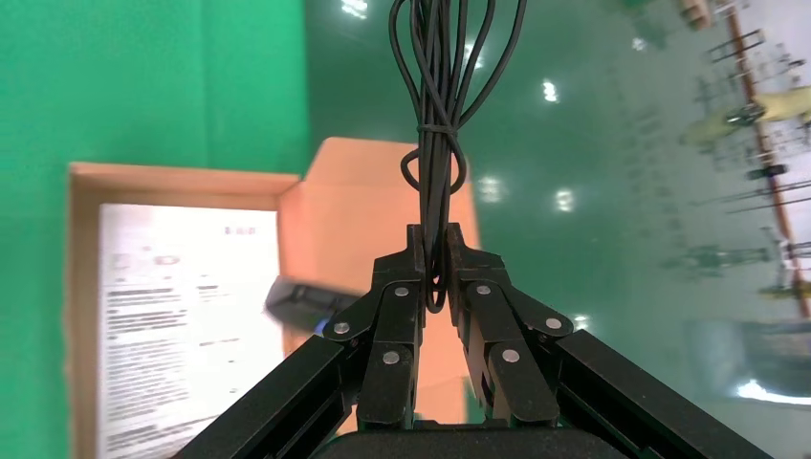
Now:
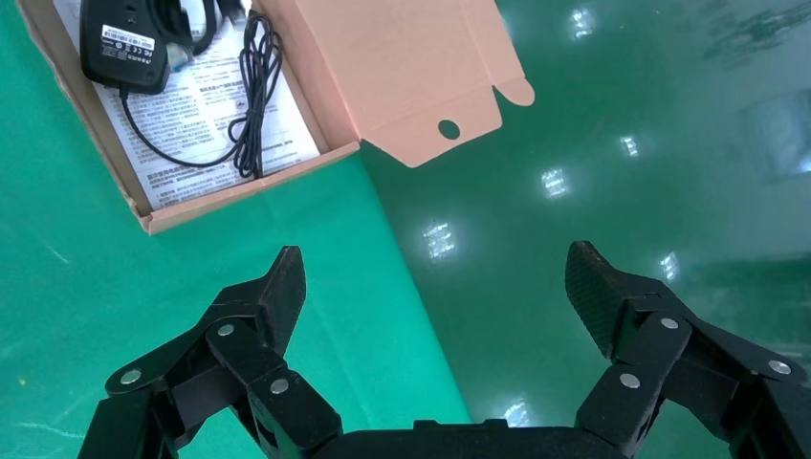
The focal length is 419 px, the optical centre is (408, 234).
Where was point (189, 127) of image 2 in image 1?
[172, 383]
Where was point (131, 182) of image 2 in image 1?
[89, 443]
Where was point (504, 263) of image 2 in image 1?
out of view
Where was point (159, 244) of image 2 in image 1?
out of view
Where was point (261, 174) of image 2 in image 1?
hidden
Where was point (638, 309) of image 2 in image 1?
on the gripper
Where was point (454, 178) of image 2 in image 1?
hidden
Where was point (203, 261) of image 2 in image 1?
out of view
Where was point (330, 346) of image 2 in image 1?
out of view
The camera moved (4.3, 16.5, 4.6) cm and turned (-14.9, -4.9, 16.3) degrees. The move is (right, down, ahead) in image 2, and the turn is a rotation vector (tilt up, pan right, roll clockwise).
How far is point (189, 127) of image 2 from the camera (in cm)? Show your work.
Match in image 1: (172, 383)
Lens distortion: small
Corrected for the turn = (172, 383) rotated by (14.9, 4.9, -16.3) degrees = (262, 314)
Shift in y = 314 - 127 = 187 px
Pixels from centre = 314 - 234 = 80 px
Depth = (focal length · move down - pixels from centre · move ahead) / shift = (419 · 16.5 - 80 · 4.6) / 187 = (6913.5 - 368) / 187 = 6545.5 / 187 = 35.0 cm
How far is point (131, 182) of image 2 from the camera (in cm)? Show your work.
Match in image 1: (89, 443)
Lens distortion: small
Corrected for the turn = (89, 443) rotated by (14.9, 4.9, -16.3) degrees = (216, 377)
Shift in y = 377 - 182 = 195 px
Pixels from centre = 377 - 234 = 143 px
Depth = (focal length · move down - pixels from centre · move ahead) / shift = (419 · 16.5 - 143 · 4.6) / 195 = (6913.5 - 657.8) / 195 = 6255.7 / 195 = 32.1 cm
